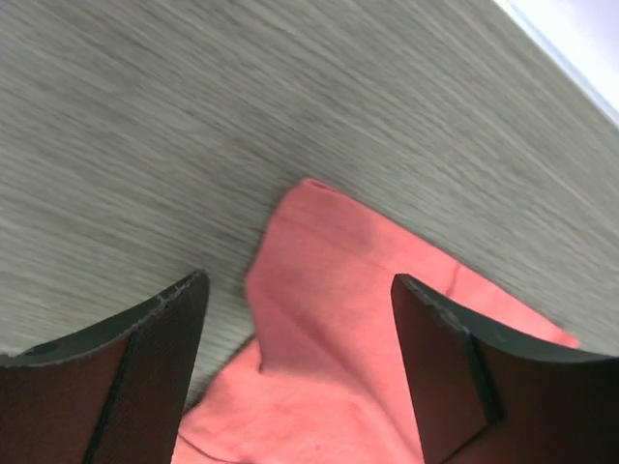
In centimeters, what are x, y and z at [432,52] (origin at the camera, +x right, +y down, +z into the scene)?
(5.2, -7.8, 16.1)

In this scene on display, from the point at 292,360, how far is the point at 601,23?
21.0 centimetres

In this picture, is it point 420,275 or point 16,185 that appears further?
point 420,275

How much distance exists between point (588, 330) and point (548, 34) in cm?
17.4

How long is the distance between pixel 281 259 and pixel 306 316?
0.097 ft

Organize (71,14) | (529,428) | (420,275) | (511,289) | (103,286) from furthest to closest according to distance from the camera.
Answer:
(511,289) > (420,275) > (103,286) > (71,14) > (529,428)

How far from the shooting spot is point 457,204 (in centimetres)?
18.2

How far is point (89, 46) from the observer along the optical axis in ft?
0.41

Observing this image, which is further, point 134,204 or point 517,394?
point 134,204

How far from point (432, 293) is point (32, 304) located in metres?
0.14

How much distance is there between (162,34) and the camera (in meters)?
0.13

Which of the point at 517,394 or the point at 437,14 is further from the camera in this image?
the point at 437,14

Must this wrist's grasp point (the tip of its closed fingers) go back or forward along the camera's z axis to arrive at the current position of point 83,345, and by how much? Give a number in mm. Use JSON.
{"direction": "back", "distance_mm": 72}

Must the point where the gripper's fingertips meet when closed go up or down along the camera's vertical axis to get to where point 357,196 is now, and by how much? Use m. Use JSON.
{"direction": "up", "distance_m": 0.034}

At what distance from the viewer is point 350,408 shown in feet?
0.62

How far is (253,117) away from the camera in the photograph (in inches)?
5.73

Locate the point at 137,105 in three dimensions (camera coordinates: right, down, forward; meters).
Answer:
(-0.061, -0.045, 0.133)

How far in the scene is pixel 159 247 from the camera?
0.477 ft

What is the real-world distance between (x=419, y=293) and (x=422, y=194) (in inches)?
2.77

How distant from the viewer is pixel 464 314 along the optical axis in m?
0.10

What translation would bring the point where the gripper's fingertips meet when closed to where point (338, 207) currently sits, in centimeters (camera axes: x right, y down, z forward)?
(1.5, -3.0, 1.4)

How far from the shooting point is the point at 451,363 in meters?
0.09

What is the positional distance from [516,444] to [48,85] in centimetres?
16.1

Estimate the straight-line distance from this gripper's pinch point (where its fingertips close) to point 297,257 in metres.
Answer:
0.02

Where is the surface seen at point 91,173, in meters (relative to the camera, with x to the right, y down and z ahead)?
(-0.077, -0.021, 0.133)

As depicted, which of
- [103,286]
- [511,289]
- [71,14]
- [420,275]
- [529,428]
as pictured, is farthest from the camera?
[511,289]

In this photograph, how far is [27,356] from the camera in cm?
6.9
